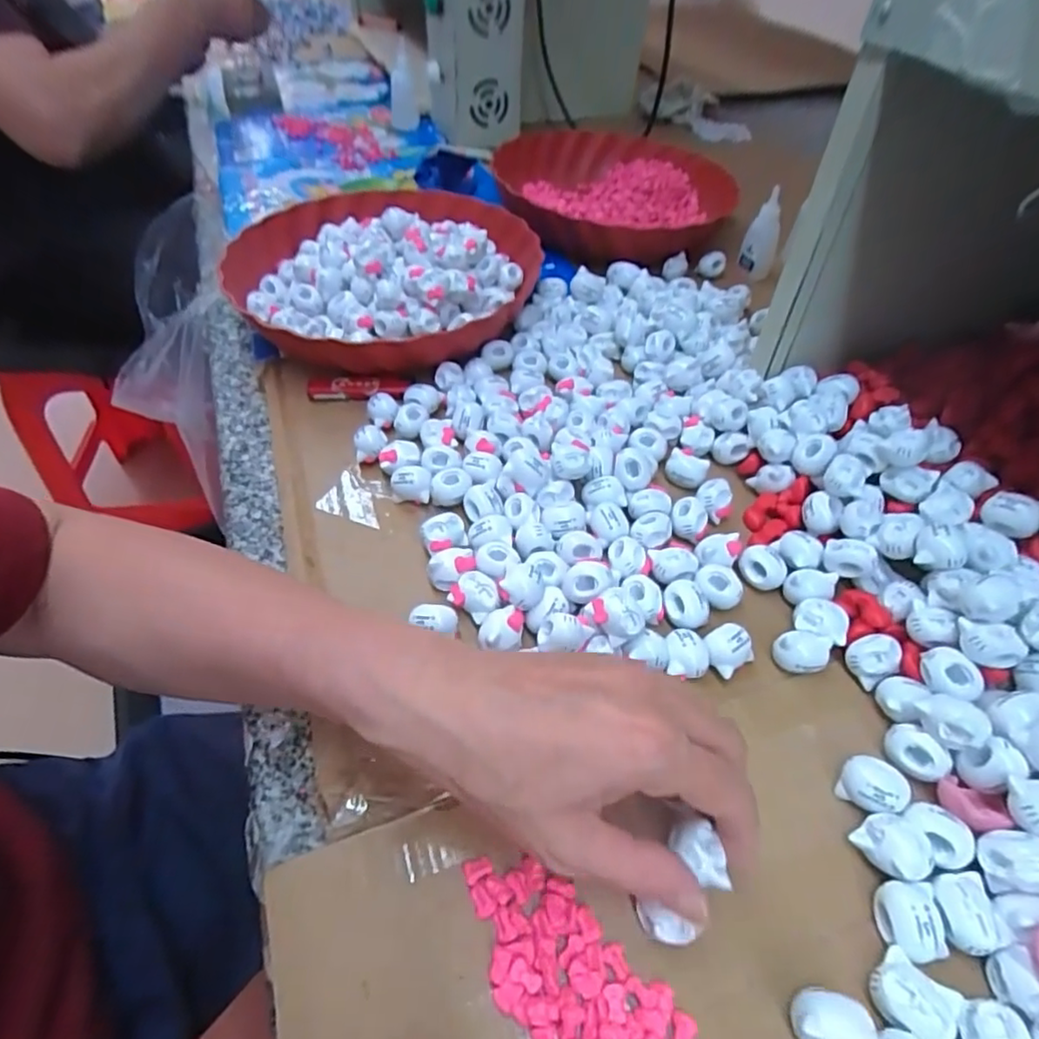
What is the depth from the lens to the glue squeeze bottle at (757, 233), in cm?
56.2
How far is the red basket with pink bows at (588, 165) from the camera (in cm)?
62.8
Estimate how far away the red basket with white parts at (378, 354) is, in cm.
48.9
